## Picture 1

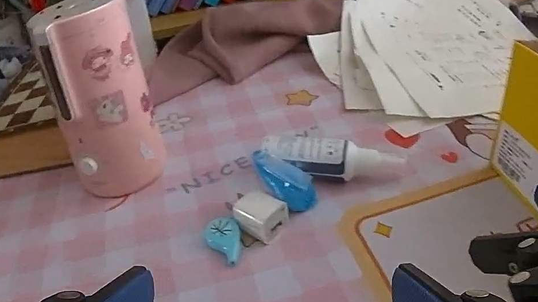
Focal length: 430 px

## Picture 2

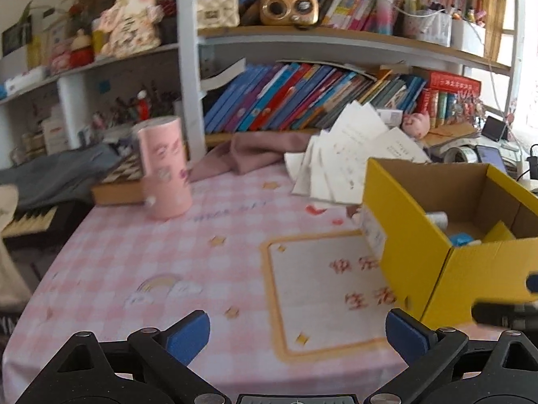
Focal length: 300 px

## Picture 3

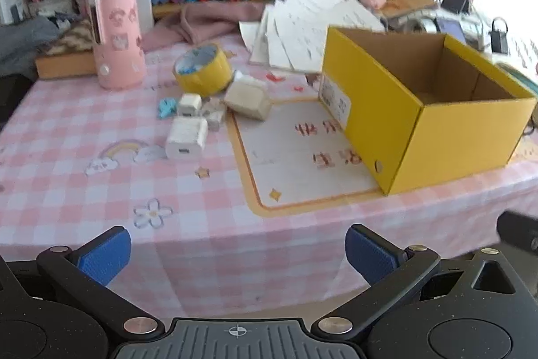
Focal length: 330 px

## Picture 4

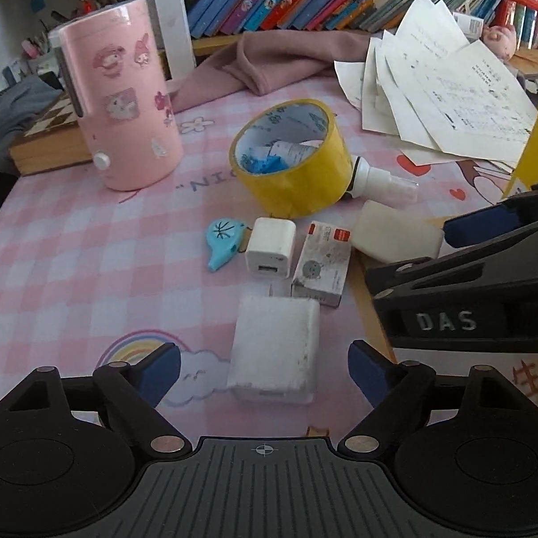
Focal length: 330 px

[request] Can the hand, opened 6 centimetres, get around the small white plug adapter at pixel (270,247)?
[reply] Yes
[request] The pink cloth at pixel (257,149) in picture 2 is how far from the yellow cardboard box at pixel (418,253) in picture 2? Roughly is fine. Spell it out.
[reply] Fifty centimetres
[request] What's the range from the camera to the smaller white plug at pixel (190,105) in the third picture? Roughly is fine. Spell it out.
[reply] Forty-four centimetres
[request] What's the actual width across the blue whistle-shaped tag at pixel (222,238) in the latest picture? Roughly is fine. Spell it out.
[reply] Two centimetres
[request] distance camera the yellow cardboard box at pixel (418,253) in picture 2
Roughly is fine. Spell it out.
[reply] Twenty-nine centimetres
